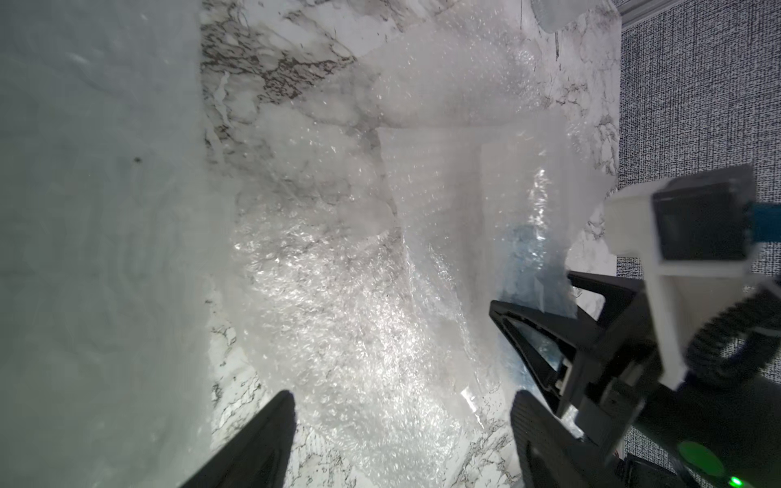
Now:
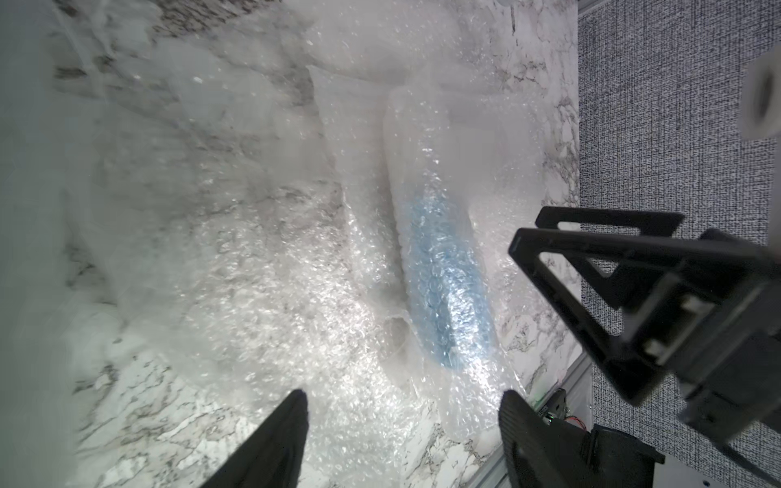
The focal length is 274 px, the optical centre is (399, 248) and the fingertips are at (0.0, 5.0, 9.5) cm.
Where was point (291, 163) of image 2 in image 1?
[359, 205]
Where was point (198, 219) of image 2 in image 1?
[286, 259]
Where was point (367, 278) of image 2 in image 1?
[421, 307]
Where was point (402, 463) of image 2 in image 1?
[441, 480]
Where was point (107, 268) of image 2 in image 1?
[219, 303]
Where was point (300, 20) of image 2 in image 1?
[370, 75]
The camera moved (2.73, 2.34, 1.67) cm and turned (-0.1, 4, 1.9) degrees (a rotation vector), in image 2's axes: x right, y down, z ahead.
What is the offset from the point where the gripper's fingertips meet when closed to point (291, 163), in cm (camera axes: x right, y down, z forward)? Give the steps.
Match in image 1: (359, 205)
Lens distortion: small
Without the rotation = (359, 205) rotated by (0.1, -4, -1.9) degrees = (338, 206)
Parallax in x = 338 - 291 = 47 px
Pixels from centre = 338 - 399 = -61 px
Depth = (focal length × move right - pixels from centre × move ahead) / parallax = (274 × 2.73 - (-61) × 1.67) / 47 = (748.02 - (-101.87)) / 47 = 849.89 / 47 = 18.1 cm
Right of the camera ≈ -7.2 cm
Down from the camera ≈ -5.3 cm
From the fingertips = (right, down, depth) - fingertips = (-7.2, -5.3, 18.1) - (0.0, 5.0, 9.5) = (-7.2, -10.3, 8.6) cm
Between the fingers? no
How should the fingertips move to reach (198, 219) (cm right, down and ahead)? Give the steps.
Match in image 1: (286, 259)
Lens distortion: small
Without the rotation = (286, 259) rotated by (0.1, -4, -1.9) degrees = (263, 263)
Parallax in x = 263 - 198 = 65 px
Pixels from centre = 263 - 399 = -136 px
Depth = (focal length × move right - pixels from centre × move ahead) / parallax = (274 × 2.73 - (-136) × 1.67) / 65 = (748.02 - (-227.12)) / 65 = 975.14 / 65 = 15.0 cm
Right of the camera = (x - centre x) × depth / focal length = (198 - 399) × 15.0 / 274 = -11.0 cm
Down from the camera = (y - centre y) × depth / focal length = (219 - 248) × 15.0 / 274 = -1.6 cm
From the fingertips = (right, down, depth) - fingertips = (-11.0, -1.6, 15.0) - (0.0, 5.0, 9.5) = (-11.0, -6.6, 5.5) cm
Between the fingers? no
